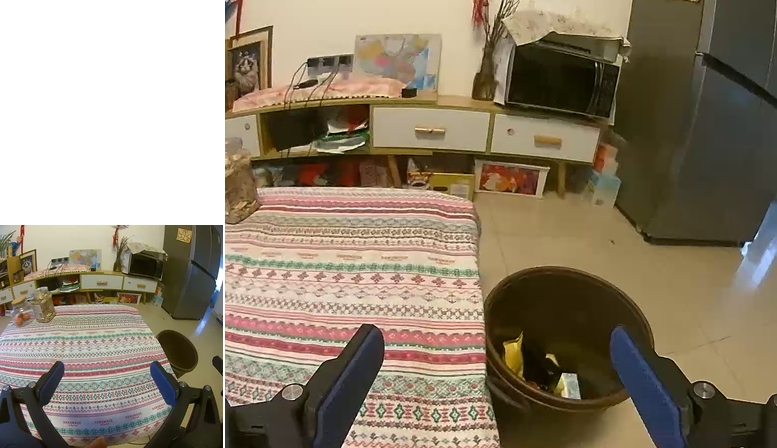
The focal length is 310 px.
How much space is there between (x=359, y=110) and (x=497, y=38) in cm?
67.4

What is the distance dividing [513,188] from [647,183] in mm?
596

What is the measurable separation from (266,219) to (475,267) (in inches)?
15.89

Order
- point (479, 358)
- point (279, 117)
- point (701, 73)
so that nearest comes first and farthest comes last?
point (479, 358), point (701, 73), point (279, 117)

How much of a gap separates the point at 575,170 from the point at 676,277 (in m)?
0.711

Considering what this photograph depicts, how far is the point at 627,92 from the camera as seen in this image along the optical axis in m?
1.323

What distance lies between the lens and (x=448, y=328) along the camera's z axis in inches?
13.64

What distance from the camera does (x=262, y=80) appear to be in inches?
43.40

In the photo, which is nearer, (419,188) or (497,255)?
(497,255)

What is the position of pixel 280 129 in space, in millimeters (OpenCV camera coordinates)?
(-971, -434, 1090)

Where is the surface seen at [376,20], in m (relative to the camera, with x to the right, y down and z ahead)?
(-0.561, -0.937, 1.126)

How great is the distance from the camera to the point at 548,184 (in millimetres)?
1486

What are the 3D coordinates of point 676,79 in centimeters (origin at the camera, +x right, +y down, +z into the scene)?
(68.4, -57.4, 99.0)

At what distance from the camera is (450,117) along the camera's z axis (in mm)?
1168

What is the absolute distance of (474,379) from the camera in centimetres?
29.0

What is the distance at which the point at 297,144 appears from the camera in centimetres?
112.5

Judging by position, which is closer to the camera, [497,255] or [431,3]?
[497,255]

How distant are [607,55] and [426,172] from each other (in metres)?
0.891

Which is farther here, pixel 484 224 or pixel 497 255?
pixel 484 224

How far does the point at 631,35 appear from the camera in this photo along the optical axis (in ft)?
4.115

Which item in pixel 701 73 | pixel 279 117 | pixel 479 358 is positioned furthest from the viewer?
pixel 279 117

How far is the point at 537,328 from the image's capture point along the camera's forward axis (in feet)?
1.848

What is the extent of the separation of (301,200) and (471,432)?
0.535m
